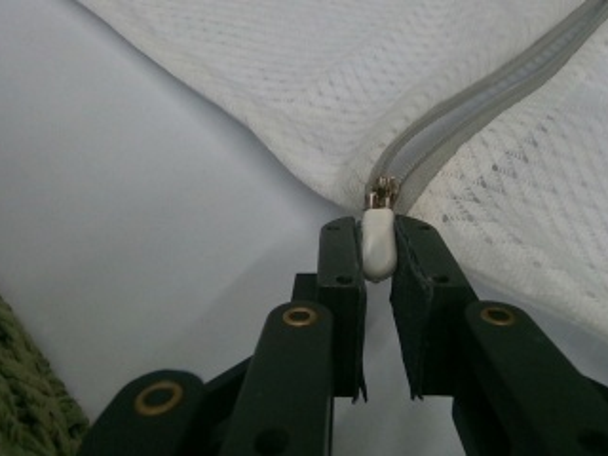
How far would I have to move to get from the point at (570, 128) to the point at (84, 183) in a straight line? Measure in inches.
7.1 inches

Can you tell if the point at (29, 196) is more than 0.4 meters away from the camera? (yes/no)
no

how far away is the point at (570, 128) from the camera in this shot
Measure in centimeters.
14.9 centimeters

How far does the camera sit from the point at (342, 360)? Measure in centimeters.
7.8 centimeters

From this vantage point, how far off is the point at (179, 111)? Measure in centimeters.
16.6 centimeters

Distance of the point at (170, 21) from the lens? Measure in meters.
0.194 meters

